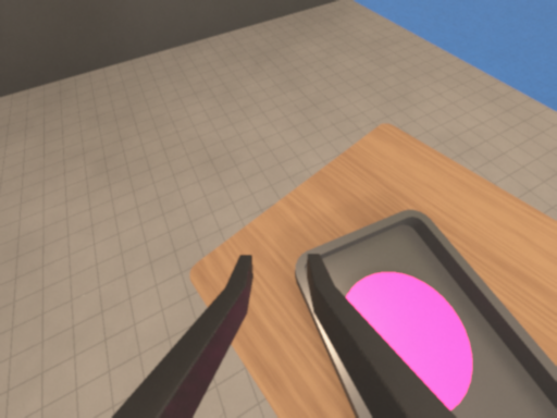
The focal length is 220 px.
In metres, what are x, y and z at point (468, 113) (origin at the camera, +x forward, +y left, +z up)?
(0.274, -0.232, 0.116)

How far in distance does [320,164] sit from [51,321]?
0.270 m

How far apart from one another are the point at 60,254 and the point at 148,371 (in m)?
0.138

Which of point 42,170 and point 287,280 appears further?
point 42,170

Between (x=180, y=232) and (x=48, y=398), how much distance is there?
0.137 m

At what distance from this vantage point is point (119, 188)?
238mm

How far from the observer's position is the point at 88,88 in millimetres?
332

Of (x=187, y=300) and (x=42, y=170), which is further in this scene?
(x=42, y=170)

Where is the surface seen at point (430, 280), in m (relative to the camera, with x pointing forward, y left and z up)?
(0.177, -0.120, -0.056)

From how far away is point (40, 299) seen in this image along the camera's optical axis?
0.605ft

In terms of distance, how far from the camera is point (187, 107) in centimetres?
30.1

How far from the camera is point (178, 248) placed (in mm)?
202

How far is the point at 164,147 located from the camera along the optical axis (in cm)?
26.5

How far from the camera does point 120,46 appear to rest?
34.8 cm

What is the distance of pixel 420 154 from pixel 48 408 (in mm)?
376

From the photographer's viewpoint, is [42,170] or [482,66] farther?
[482,66]

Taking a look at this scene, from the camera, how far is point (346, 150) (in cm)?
25.1
